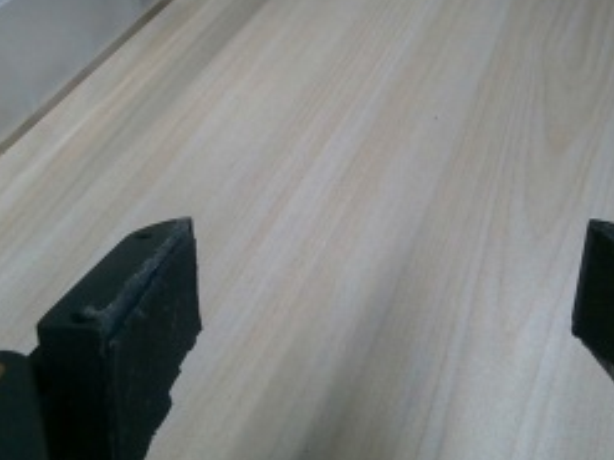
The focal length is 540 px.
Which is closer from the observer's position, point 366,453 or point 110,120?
point 366,453

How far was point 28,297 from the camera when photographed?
0.492ft

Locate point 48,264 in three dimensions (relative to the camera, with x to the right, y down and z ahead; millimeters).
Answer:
(-72, 10, 155)

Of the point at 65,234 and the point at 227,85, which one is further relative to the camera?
the point at 227,85

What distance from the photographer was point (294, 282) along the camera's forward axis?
0.528 ft

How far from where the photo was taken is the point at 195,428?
13.8cm

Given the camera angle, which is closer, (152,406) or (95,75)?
(152,406)

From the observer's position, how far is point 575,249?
0.585 feet

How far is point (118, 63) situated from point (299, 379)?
0.128 meters

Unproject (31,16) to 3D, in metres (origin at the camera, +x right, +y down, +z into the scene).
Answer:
(-0.072, -0.056, 0.144)

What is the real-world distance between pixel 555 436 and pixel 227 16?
0.612 ft

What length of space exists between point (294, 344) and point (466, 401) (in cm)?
5.0

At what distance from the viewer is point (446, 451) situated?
14.2 cm

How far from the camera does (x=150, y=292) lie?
0.075 meters

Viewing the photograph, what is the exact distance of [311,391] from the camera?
0.479 feet

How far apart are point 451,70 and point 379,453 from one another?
149mm

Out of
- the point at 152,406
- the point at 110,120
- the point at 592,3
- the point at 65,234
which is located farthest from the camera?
the point at 592,3

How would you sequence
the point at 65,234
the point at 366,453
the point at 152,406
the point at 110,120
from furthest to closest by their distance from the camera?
the point at 110,120 → the point at 65,234 → the point at 366,453 → the point at 152,406

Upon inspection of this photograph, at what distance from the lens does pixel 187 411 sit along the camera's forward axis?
14.0cm

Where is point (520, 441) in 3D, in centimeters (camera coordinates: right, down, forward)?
(5.9, 5.8, 14.5)

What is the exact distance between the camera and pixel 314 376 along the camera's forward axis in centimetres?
14.8

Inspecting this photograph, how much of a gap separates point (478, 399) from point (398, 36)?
0.147m

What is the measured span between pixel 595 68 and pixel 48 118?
21.8 cm
